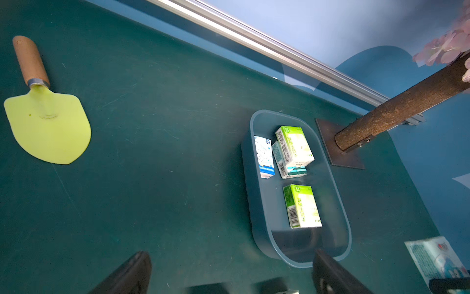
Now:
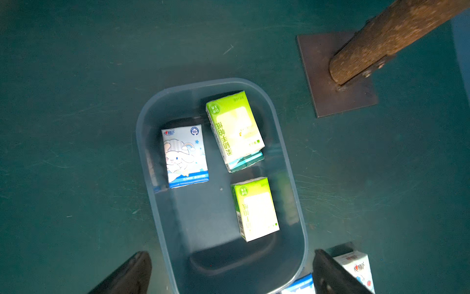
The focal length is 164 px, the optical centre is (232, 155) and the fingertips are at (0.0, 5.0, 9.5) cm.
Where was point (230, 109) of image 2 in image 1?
[295, 133]
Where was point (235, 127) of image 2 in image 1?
[298, 142]
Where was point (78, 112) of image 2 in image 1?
[192, 111]
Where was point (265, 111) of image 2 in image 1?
[313, 142]
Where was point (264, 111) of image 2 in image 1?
[313, 142]
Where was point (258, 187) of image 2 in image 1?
[306, 189]
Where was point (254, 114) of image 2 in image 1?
[307, 141]
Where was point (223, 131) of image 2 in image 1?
[291, 143]
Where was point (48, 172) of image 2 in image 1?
[165, 137]
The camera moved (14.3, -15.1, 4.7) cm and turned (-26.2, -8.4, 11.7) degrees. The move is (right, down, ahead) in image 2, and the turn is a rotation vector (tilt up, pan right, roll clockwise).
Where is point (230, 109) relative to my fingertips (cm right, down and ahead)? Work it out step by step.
Same point in image 1: (295, 133)
Lens distortion: small
Corrected for the turn = (295, 133) rotated by (26.2, 8.4, -11.7) degrees = (326, 19)
Shift in x = 326 - 230 = 96 px
Pixels from centre = 326 - 232 = 94 px
Depth = (focal length · move right - pixels from centre · move ahead) / shift = (164 · 14.3 - 94 · 4.7) / 96 = (2345.2 - 441.8) / 96 = 1903.4 / 96 = 19.8 cm
Right of the camera ≈ -0.2 cm
Down from the camera ≈ -5.2 cm
Offset = (right, down, depth) - fingertips = (-0.2, -5.2, 19.8) - (0.0, 5.0, 9.5) = (-0.2, -10.2, 10.3) cm
Would the fingertips close on that exact spot? no
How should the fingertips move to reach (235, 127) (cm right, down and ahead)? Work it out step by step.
Same point in image 1: (298, 142)
Lens distortion: small
Corrected for the turn = (298, 142) rotated by (26.2, 8.4, -11.7) degrees = (330, 32)
Shift in x = 330 - 235 = 95 px
Pixels from centre = 330 - 232 = 98 px
Depth = (focal length · move right - pixels from centre · move ahead) / shift = (164 · 14.3 - 98 · 4.7) / 95 = (2345.2 - 460.6) / 95 = 1884.6 / 95 = 19.8 cm
Right of the camera ≈ 0.3 cm
Down from the camera ≈ -3.2 cm
Offset = (right, down, depth) - fingertips = (0.3, -3.2, 19.8) - (0.0, 5.0, 9.5) = (0.3, -8.2, 10.3) cm
Would the fingertips close on that exact spot? no
